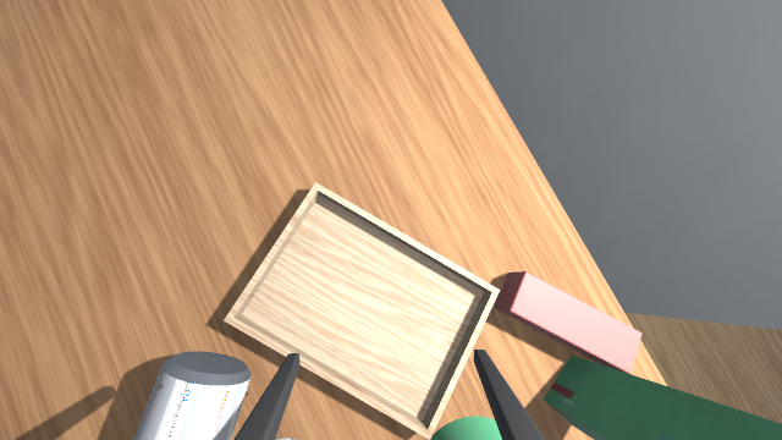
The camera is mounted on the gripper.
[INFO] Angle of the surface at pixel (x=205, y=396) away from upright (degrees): 66
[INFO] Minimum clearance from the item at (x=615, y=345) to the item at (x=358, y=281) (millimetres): 9
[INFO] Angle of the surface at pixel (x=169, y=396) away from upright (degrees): 71
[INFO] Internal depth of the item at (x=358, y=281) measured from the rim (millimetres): 15
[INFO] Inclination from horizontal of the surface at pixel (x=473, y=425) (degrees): 90
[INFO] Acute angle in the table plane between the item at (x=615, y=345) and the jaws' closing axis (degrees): 28
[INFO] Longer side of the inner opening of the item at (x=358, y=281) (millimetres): 156
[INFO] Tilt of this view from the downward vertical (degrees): 13
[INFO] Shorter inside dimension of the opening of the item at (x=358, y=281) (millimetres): 108
